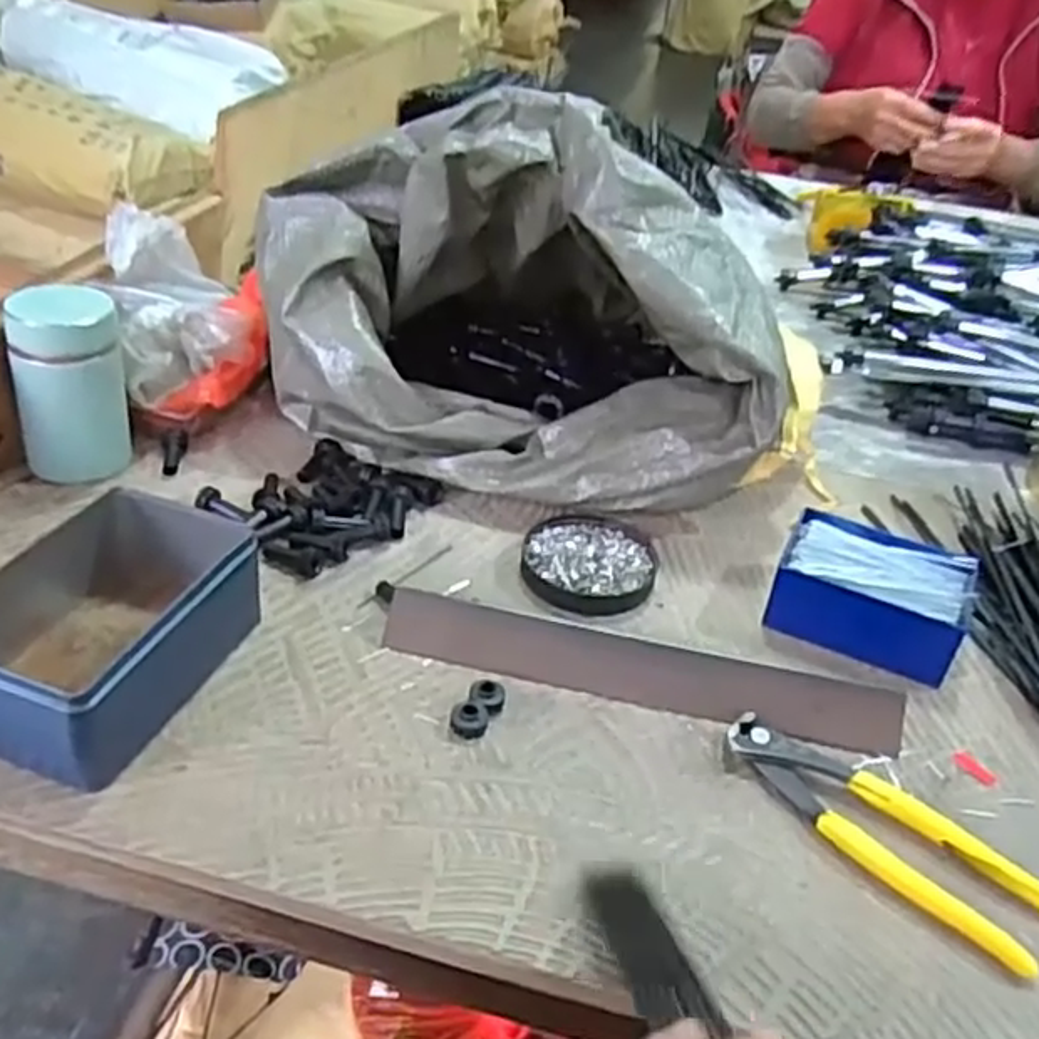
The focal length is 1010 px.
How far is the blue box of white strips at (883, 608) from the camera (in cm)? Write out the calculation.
Edges: (776, 567), (967, 630)
Real size ≈ 12.2 cm
Apparent size = √((967 - 776)² + (630 - 567)²) = 201 px
Depth = focal length × real size / apparent size = 1010 × 12.2 / 201 = 61.3 cm
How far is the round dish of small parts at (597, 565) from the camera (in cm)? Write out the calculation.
Edges: (519, 565), (658, 565)
Real size ≈ 8.9 cm
Apparent size = 658 - 519 = 139 px
Depth = focal length × real size / apparent size = 1010 × 8.9 / 139 = 64.7 cm
